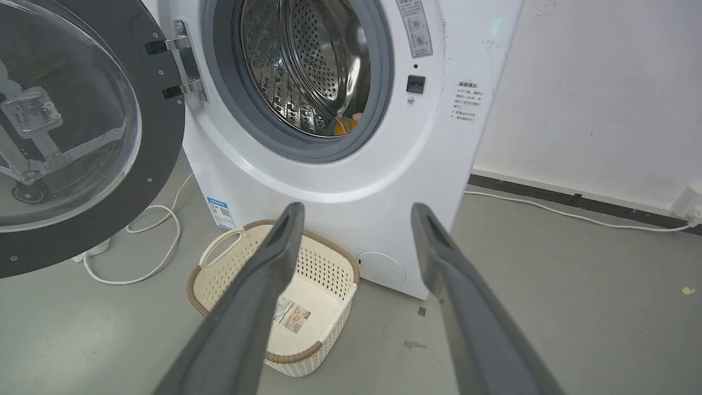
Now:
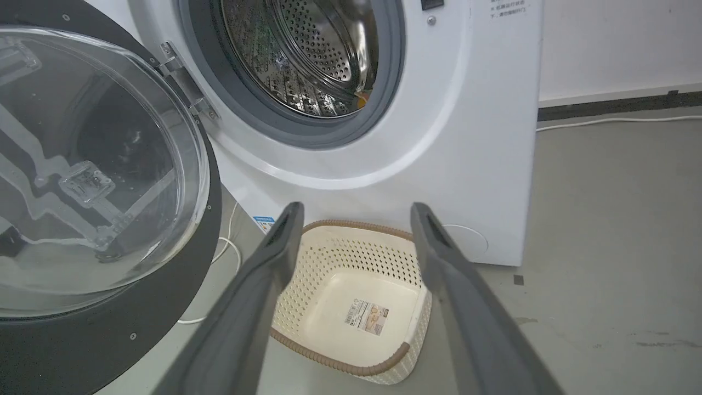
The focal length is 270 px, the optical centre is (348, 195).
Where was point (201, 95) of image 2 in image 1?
[197, 77]
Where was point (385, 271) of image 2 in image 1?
[316, 278]
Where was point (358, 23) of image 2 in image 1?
[356, 58]
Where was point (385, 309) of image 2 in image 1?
[307, 312]
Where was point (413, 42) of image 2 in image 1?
[393, 109]
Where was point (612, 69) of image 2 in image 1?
[539, 164]
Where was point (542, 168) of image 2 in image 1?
[467, 225]
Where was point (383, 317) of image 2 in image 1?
[304, 319]
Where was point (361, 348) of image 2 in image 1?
[277, 341]
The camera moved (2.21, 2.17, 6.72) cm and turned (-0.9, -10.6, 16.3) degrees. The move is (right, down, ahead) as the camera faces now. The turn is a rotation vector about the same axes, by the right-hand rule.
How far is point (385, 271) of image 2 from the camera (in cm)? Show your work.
In image 1: (316, 278)
Lens distortion: small
Corrected for the turn = (316, 278) rotated by (0.9, 10.6, -16.3) degrees = (389, 272)
Parallax in x = 389 - 385 = 4 px, too small to triangulate
Depth: about 58.2 cm
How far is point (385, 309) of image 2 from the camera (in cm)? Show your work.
In image 1: (307, 312)
Lens distortion: small
Corrected for the turn = (307, 312) rotated by (0.9, 10.6, -16.3) degrees = (390, 307)
Parallax in x = 390 - 385 = 5 px, too small to triangulate
Depth: about 54.5 cm
